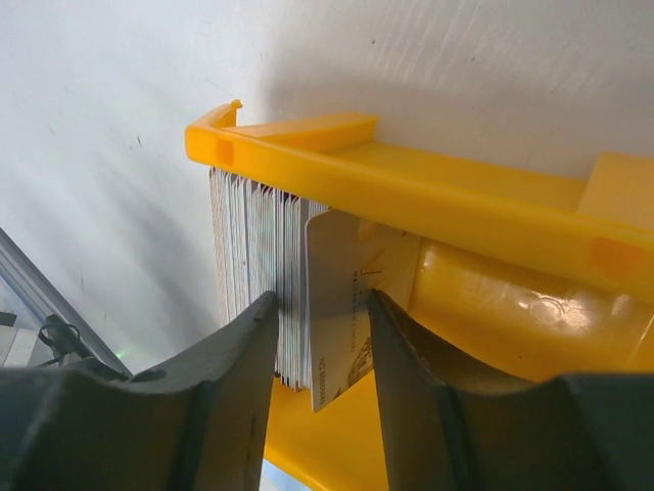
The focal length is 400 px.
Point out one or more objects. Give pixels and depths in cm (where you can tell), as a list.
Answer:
- credit cards (257, 235): 13.6 cm
- yellow bin (409, 174)

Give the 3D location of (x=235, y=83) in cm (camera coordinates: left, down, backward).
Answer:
(4.5, -8.1, -19.1)

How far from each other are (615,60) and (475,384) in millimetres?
100

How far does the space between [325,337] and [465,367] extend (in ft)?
0.199

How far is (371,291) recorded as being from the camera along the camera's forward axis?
5.44 inches

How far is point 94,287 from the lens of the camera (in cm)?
40.0

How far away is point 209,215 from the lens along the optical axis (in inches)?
9.54

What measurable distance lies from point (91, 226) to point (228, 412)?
0.342 meters

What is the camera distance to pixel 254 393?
0.094 metres

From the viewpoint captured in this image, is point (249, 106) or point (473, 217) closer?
point (473, 217)

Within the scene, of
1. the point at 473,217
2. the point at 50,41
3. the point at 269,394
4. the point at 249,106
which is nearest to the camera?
the point at 473,217

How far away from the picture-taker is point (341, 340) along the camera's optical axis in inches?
5.44

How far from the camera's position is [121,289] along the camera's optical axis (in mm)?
363

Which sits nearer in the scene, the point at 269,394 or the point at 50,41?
the point at 269,394

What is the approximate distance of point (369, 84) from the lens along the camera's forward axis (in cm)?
15.2

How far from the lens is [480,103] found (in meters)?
0.131

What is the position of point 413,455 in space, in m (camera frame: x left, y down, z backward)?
(-0.016, 0.039, -0.075)

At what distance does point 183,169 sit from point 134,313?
0.186m
